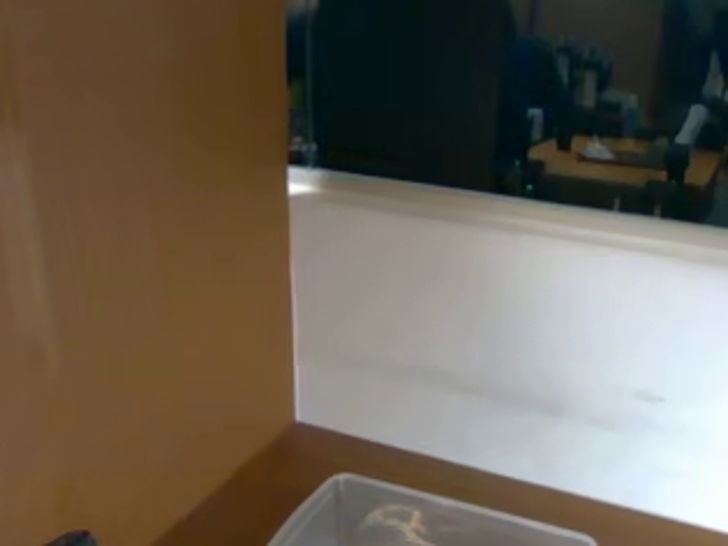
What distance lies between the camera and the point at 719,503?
0.903 metres

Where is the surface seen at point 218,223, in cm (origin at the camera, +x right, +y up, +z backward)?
(-16.9, 5.9, -94.0)

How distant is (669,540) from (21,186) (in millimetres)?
812

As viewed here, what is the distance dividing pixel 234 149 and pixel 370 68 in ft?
1.247

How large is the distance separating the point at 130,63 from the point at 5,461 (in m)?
0.389

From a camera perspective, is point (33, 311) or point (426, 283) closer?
point (33, 311)

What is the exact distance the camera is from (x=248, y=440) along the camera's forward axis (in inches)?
41.99

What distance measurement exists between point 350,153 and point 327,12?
211 millimetres

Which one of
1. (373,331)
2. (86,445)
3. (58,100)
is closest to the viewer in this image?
(58,100)

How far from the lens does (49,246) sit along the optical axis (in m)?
0.729

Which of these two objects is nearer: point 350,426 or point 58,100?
point 58,100

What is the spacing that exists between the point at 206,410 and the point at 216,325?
0.108m

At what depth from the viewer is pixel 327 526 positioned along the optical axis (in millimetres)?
860

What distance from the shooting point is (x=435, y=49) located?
137.1 cm

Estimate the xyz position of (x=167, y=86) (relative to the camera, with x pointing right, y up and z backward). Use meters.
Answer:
(-0.200, 0.193, -0.829)

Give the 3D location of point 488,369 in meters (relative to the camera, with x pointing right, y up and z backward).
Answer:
(0.170, -0.130, -1.002)

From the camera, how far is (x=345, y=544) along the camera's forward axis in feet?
2.925

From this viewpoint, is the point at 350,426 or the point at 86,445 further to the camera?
the point at 350,426

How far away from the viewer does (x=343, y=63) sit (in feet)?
3.890

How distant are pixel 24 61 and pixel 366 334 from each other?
55.6 cm

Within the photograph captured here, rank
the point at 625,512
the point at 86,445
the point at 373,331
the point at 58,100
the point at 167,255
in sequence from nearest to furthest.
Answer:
the point at 58,100 < the point at 86,445 < the point at 167,255 < the point at 625,512 < the point at 373,331

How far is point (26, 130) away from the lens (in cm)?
69.1

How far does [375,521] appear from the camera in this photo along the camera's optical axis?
880 millimetres
